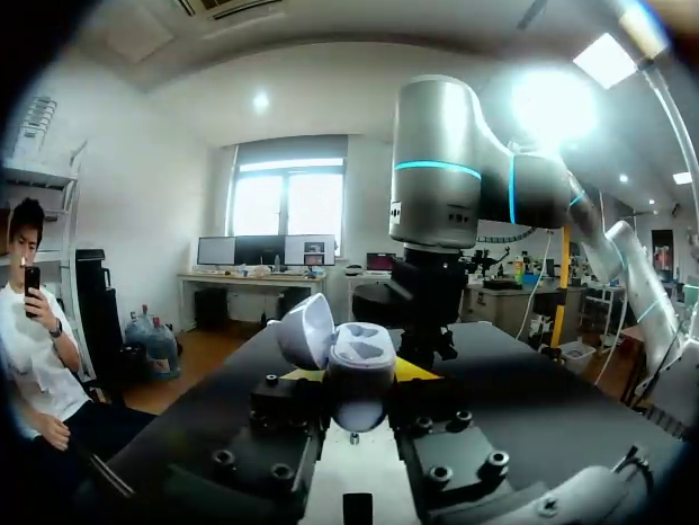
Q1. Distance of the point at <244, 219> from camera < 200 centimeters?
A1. no

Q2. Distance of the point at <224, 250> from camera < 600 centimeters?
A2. yes

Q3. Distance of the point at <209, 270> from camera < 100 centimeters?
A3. no

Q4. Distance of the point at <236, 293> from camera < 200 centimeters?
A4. no

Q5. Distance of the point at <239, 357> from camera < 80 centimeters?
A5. yes

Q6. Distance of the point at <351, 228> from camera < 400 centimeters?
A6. yes

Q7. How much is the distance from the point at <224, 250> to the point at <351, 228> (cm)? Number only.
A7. 157

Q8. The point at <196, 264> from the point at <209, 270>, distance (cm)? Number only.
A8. 33

